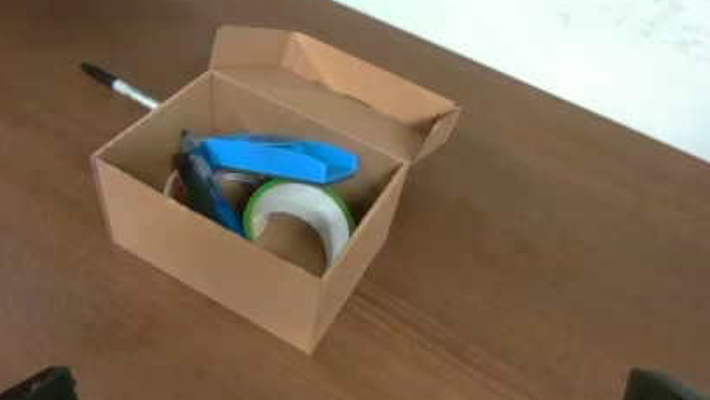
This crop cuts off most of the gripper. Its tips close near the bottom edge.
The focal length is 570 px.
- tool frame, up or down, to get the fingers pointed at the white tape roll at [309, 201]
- For pointing at the white tape roll at [309, 201], the required vertical shift in gripper coordinates is down.
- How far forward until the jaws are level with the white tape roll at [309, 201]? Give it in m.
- 0.341 meters from the fingertips.
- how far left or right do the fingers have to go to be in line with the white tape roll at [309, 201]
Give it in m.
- For the white tape roll at [309, 201]: 0.040 meters to the left.
